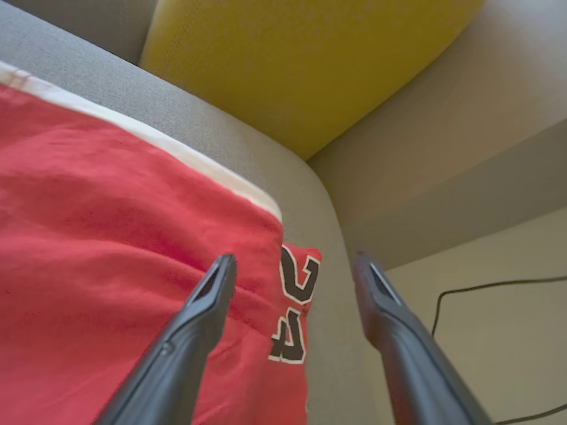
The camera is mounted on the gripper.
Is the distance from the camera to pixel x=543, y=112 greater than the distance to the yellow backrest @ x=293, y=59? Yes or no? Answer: no
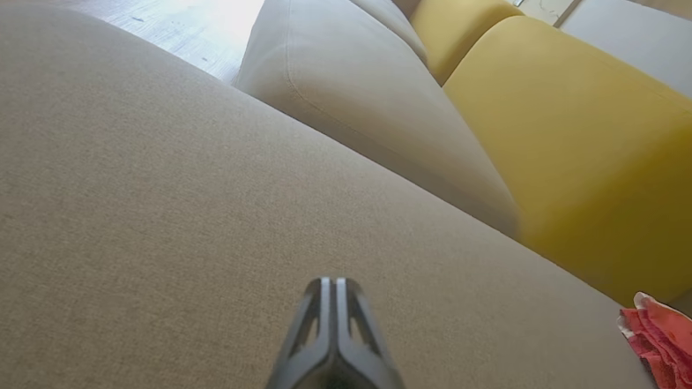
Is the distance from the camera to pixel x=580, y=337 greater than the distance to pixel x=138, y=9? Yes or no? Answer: no
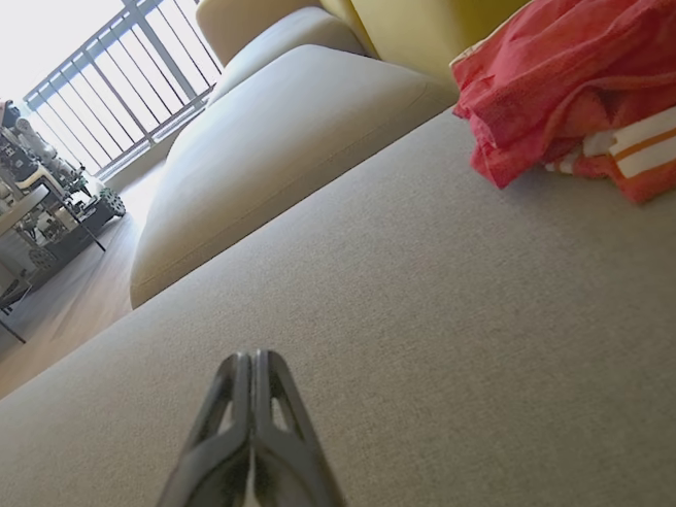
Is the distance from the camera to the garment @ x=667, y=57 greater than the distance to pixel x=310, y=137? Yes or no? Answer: no
